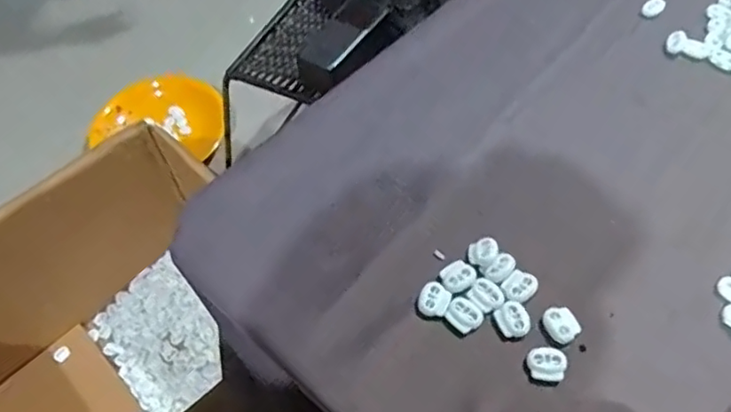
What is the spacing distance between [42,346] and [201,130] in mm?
490

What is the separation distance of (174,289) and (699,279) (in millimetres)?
760

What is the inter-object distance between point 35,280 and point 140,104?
19.07 inches

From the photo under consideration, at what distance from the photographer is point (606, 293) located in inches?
15.10

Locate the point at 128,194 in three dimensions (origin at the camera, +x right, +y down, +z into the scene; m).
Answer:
(-0.331, -0.015, 0.852)

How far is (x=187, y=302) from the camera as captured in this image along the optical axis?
0.94 m

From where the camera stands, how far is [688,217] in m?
0.41

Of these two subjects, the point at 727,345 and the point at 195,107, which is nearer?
the point at 727,345

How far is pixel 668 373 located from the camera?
0.35 m

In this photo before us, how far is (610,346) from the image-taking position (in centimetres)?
36.5

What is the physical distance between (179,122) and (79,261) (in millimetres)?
405

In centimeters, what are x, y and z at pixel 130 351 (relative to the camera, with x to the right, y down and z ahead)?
(-35.7, 22.1, 93.0)

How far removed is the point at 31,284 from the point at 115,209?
6.08 inches

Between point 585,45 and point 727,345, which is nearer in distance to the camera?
point 727,345

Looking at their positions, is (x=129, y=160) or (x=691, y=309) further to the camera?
(x=129, y=160)

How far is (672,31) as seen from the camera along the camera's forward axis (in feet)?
1.72

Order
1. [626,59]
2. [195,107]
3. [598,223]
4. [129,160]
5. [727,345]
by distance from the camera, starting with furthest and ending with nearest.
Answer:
[195,107] > [129,160] > [626,59] > [598,223] > [727,345]

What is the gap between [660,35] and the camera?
1.710 ft

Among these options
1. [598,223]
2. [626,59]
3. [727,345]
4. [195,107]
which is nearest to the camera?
[727,345]

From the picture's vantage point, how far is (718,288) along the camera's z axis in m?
0.38

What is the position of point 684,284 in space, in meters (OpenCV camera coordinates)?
(0.201, 0.049, 0.384)

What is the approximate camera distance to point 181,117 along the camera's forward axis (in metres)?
1.20

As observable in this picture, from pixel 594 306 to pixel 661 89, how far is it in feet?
0.68
